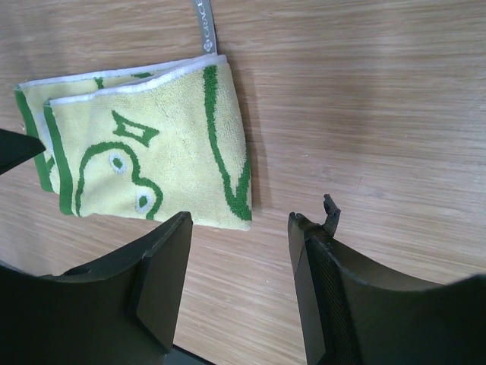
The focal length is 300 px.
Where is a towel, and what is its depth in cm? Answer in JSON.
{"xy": [144, 142], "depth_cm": 24.1}
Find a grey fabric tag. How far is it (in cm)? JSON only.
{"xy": [209, 36], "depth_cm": 19.9}
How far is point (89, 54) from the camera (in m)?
0.26
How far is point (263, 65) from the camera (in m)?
0.19
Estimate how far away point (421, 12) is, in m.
0.15
